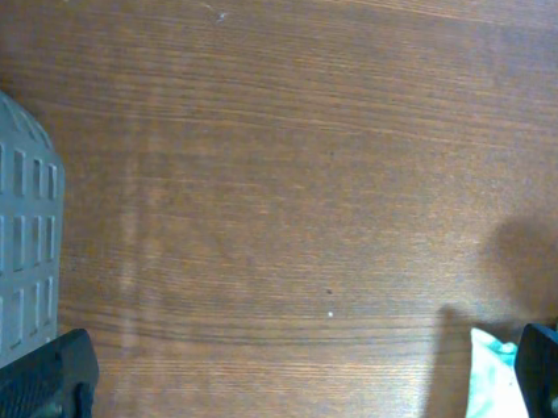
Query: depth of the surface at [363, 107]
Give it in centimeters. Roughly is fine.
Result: The surface at [363, 107] lies at roughly 33 centimeters from the camera.
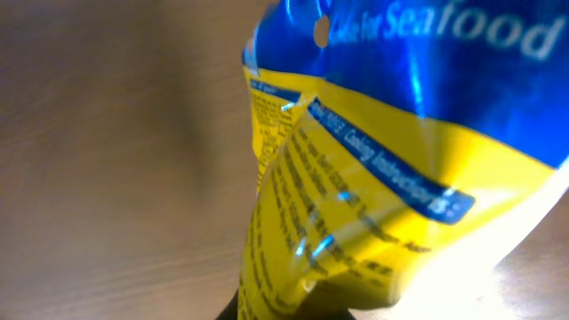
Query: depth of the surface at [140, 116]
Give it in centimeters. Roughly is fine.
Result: The surface at [140, 116] lies at roughly 26 centimeters from the camera.
